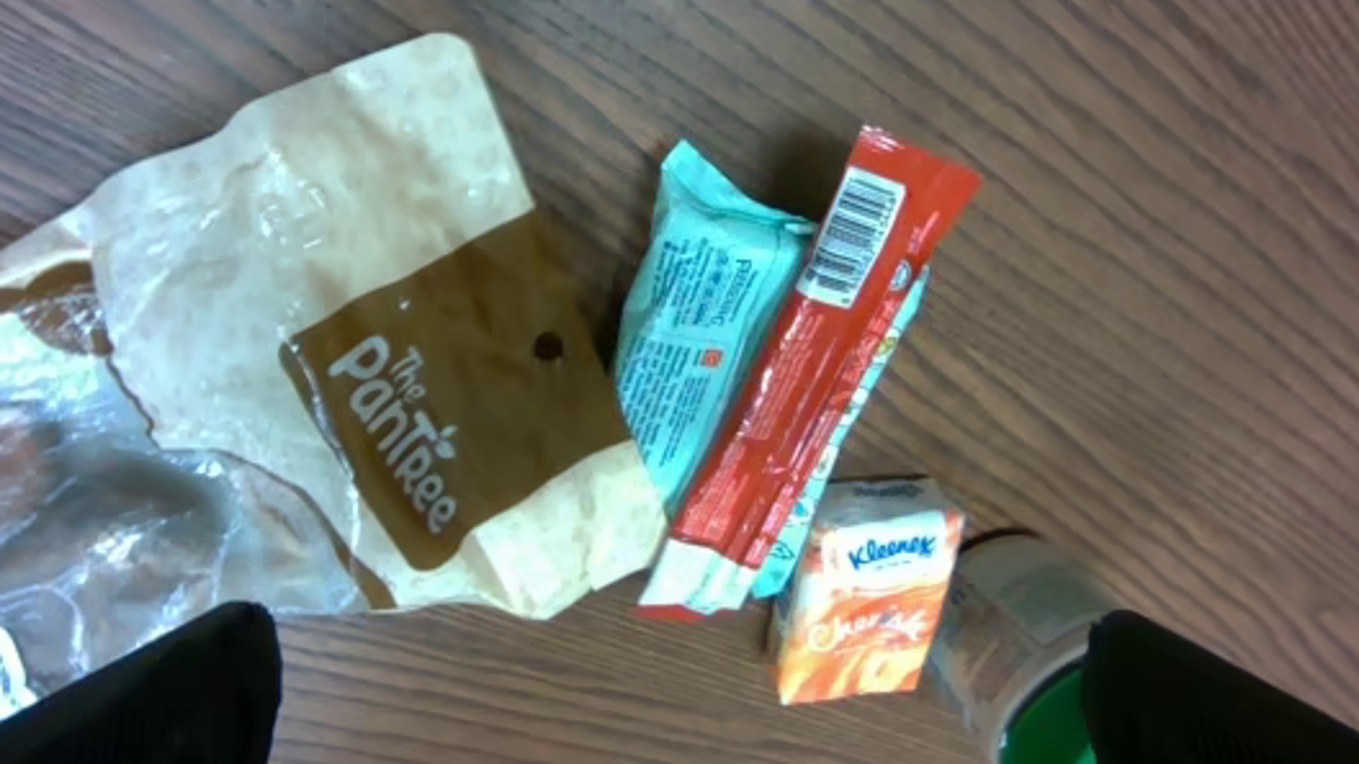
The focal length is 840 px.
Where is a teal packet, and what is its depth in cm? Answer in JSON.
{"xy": [701, 335], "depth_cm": 21.2}
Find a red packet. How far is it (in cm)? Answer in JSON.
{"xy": [812, 361], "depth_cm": 21.2}
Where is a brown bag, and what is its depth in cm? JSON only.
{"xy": [387, 374], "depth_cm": 18.6}
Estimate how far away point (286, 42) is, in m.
0.184
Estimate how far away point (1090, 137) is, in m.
0.245
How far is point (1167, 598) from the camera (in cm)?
34.4
